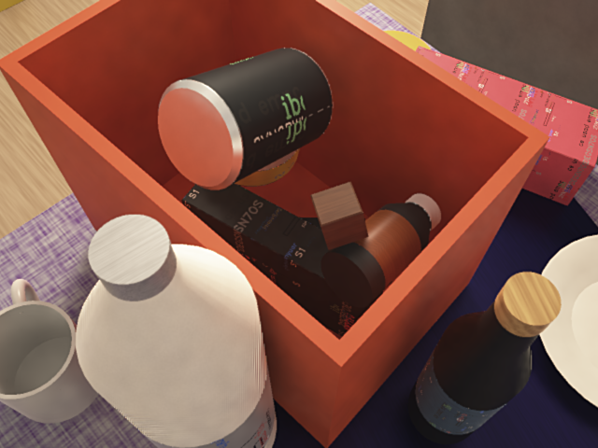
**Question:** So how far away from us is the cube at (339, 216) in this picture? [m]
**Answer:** 0.400 metres.

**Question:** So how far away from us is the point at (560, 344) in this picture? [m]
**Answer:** 0.520 metres.

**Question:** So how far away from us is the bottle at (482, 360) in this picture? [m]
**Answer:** 0.354 metres.

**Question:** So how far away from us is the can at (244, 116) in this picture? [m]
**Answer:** 0.379 metres.

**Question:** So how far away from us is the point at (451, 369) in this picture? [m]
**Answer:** 0.377 metres.

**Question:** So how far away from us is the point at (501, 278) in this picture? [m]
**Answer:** 0.568 metres.

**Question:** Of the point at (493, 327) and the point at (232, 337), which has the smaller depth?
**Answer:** The point at (232, 337).

